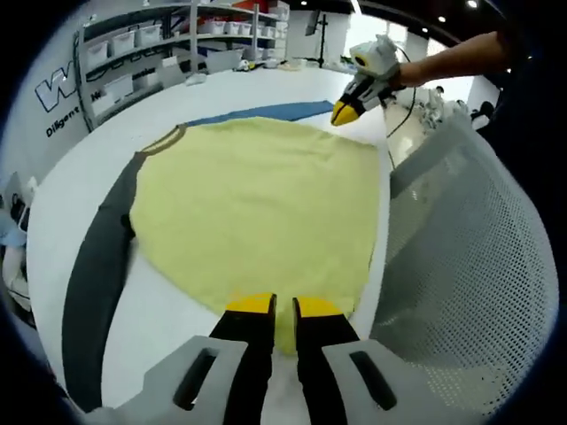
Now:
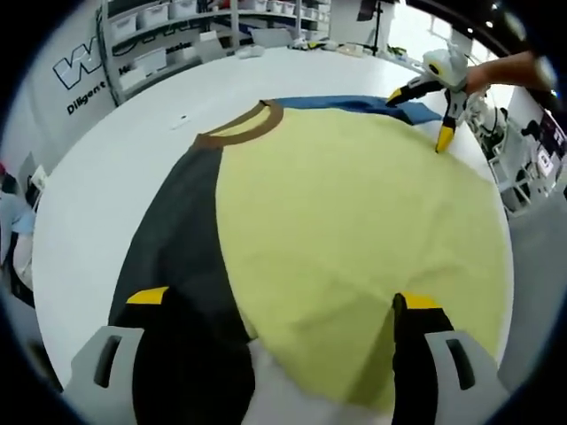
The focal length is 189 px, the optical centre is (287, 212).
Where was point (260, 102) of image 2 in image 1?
[177, 126]
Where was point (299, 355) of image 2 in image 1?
[148, 229]
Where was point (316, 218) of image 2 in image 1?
[175, 175]
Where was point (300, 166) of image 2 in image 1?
[179, 155]
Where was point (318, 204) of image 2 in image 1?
[178, 170]
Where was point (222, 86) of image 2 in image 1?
[163, 114]
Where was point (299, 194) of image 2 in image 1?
[172, 167]
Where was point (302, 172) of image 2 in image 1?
[178, 158]
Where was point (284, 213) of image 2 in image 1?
[162, 176]
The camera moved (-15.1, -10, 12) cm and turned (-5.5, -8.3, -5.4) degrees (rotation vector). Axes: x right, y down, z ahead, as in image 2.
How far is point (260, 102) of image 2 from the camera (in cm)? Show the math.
Same point in image 1: (177, 126)
Lens distortion: too large to triangulate
Estimated depth: about 26.4 cm
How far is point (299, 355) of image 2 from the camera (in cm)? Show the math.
Same point in image 1: (148, 229)
Lens distortion: too large to triangulate
Estimated depth: about 9.0 cm
